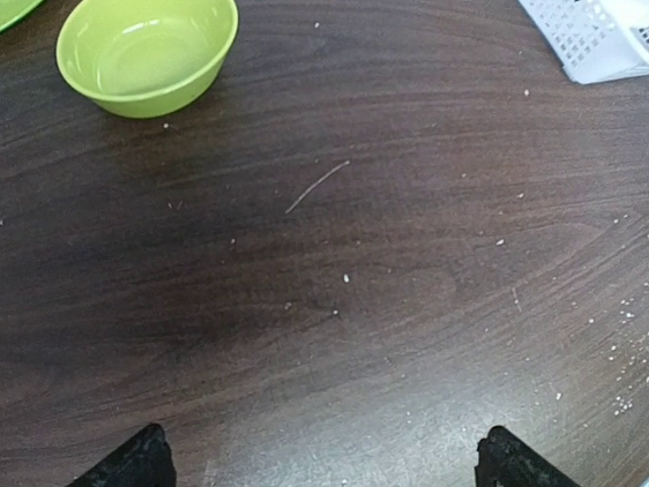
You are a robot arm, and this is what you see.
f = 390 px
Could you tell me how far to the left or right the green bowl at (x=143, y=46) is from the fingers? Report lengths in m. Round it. Left: 0.13 m.
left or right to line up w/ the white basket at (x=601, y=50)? Right.
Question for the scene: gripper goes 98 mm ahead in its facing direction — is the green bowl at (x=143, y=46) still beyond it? Yes.
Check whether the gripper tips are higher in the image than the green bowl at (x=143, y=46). No.
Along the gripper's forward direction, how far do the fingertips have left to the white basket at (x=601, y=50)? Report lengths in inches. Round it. About 10 in.
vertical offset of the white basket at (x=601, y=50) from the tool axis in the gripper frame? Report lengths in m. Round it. Up: 0.15 m.
